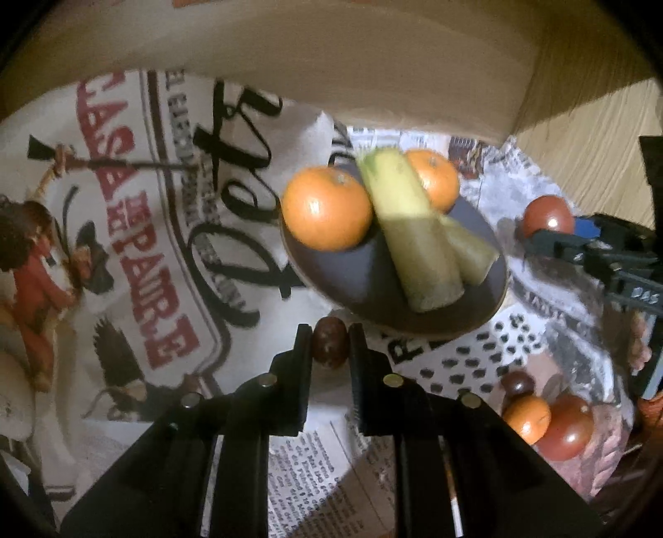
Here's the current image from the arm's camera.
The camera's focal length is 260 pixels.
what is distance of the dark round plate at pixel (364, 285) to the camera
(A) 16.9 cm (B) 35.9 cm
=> (A)
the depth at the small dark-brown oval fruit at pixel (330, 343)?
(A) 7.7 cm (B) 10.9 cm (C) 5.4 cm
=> (B)
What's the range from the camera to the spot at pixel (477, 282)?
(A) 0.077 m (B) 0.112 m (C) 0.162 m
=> (C)
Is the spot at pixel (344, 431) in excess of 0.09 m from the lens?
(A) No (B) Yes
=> (B)
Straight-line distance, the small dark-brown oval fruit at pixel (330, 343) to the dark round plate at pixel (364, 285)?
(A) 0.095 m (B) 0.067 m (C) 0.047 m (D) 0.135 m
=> (B)
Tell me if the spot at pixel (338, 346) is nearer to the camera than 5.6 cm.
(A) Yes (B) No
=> (B)
